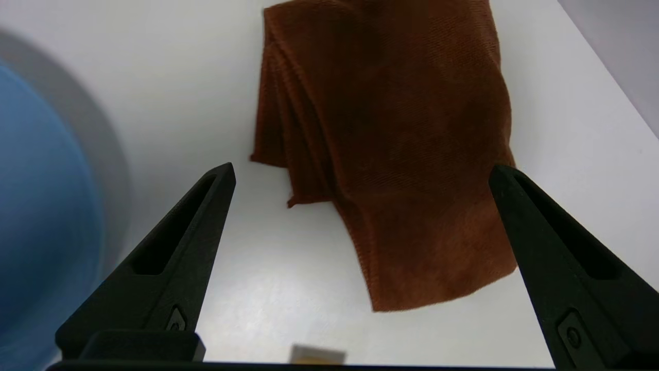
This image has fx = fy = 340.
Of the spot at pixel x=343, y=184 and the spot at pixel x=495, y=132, the spot at pixel x=495, y=132 is higher.
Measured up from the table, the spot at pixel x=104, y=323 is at fifteen centimetres.
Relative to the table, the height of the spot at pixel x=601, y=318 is sixteen centimetres.
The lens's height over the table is twenty-one centimetres.
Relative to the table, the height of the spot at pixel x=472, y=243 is three centimetres.
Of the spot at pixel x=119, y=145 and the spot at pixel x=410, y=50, the spot at pixel x=119, y=145 is lower.
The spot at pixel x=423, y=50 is three centimetres above the table.
